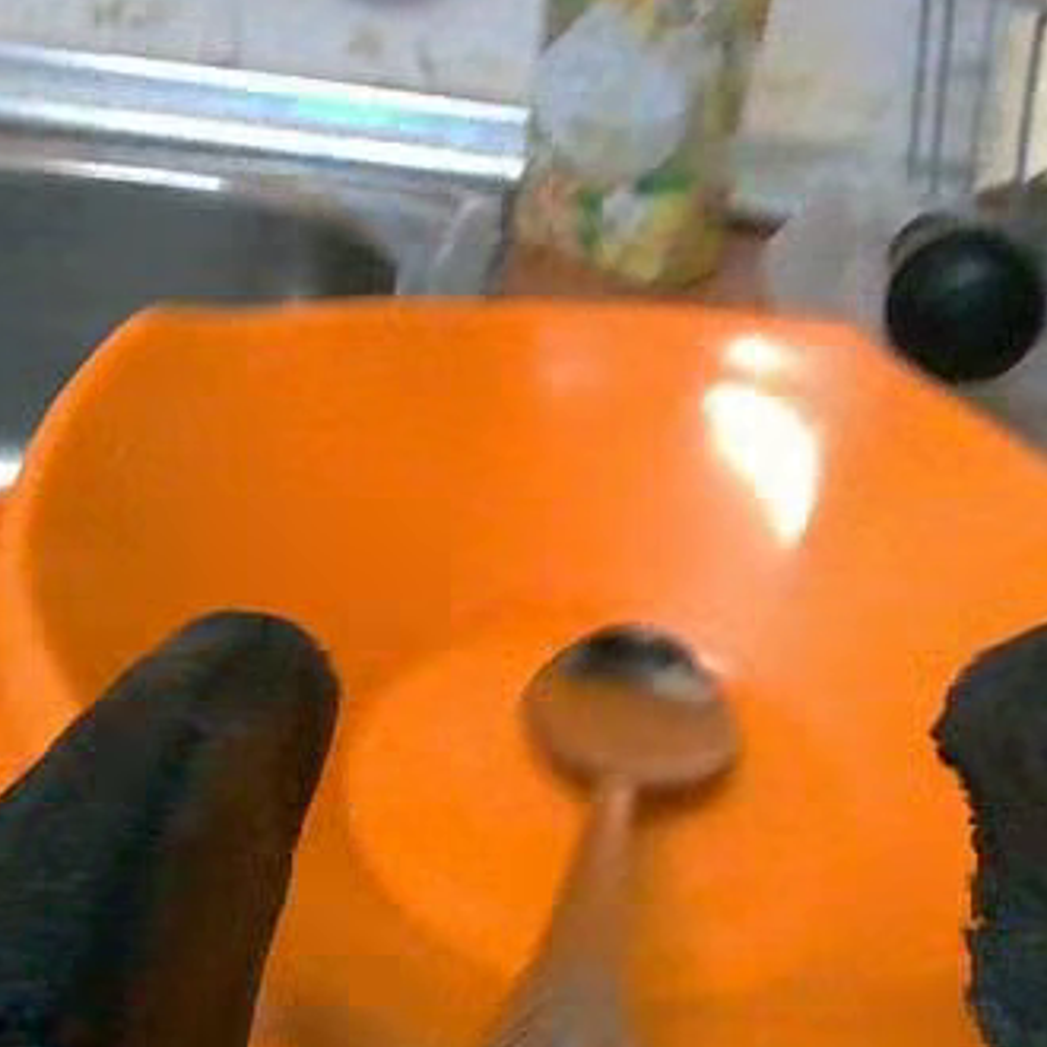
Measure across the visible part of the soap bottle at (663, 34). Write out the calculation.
Physical span ≈ 7.6 cm
Edges: (549, 13), (755, 52)
Span in the image = √((755 − 549)² + (52 − 13)²) = 210 px
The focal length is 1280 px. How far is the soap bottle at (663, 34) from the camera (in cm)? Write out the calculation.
Depth = focal length × physical span ÷ span in the image = 1280 × 7.6 ÷ 210 = 46.3 cm
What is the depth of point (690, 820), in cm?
22.6
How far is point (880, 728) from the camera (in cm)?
23.6
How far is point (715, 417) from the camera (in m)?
0.276
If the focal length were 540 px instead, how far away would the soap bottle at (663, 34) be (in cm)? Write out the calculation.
Depth = focal length × physical span ÷ span in the image = 540 × 7.6 ÷ 210 = 19.5 cm
